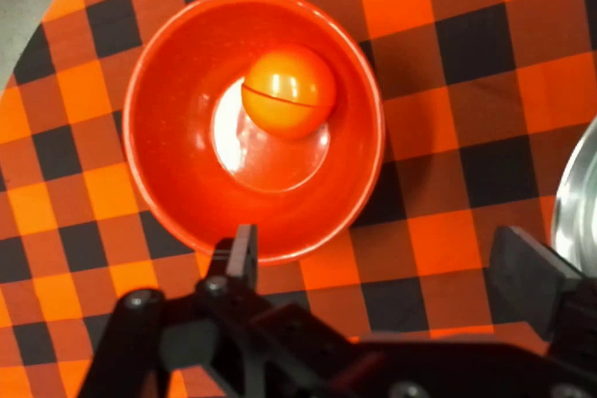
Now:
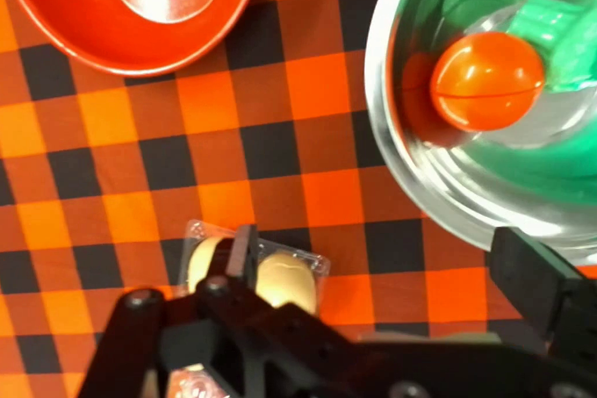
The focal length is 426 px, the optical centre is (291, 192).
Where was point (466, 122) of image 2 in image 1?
out of view
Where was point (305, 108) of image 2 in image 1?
[428, 264]
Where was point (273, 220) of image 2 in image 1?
hidden
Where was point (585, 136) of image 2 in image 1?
out of view
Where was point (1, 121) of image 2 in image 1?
[121, 277]
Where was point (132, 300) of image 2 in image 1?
on the gripper
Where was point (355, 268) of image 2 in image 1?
out of view
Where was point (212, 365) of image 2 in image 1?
on the gripper
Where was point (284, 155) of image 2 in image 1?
[407, 310]
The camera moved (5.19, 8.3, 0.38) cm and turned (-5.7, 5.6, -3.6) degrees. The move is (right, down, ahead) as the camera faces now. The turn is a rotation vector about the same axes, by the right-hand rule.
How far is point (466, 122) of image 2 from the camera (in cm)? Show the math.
Match in image 1: out of view, so can't triangulate
Depth ≈ 24.8 cm
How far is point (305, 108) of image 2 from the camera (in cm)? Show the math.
Match in image 1: (428, 264)
Lens distortion: small
With the camera's turn undone = (428, 264) rotated by (5.7, -5.6, 3.6) degrees = (379, 227)
Disparity in y = 227 − 108 = 119 px
Pixels from centre = 227 − 192 = 35 px
Depth = (focal length × move down − pixels from centre × move ahead) ÷ disparity = (426 × 8.3 − 35 × 0.38) ÷ 119 = (3535.8 − 13.3) ÷ 119 = 3522.5 ÷ 119 = 29.6 cm
